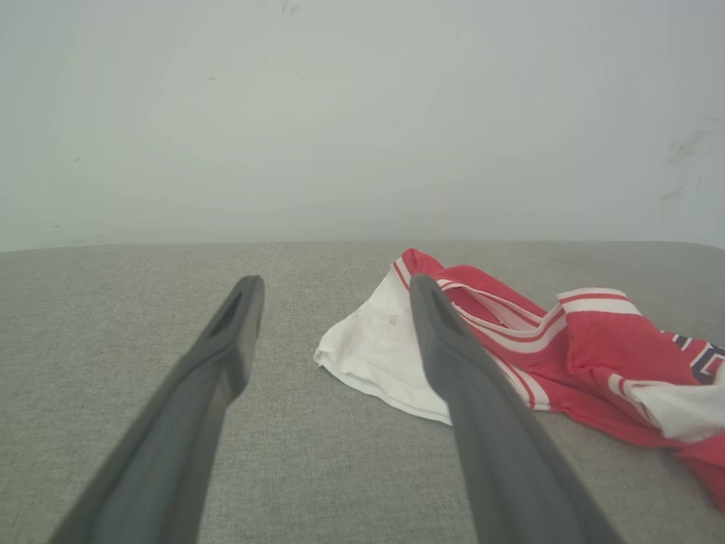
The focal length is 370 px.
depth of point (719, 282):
44 centimetres
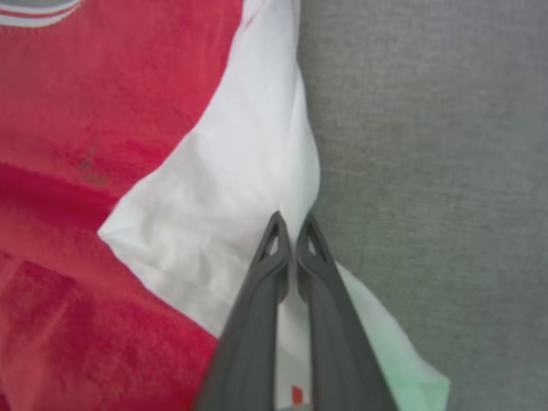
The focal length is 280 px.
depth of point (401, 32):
12 centimetres
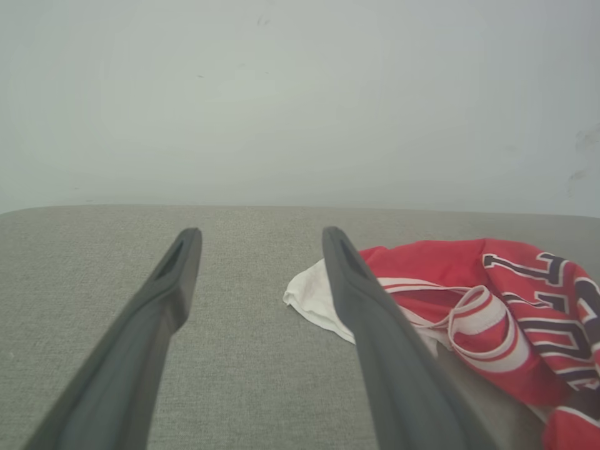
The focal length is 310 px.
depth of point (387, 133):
62 centimetres
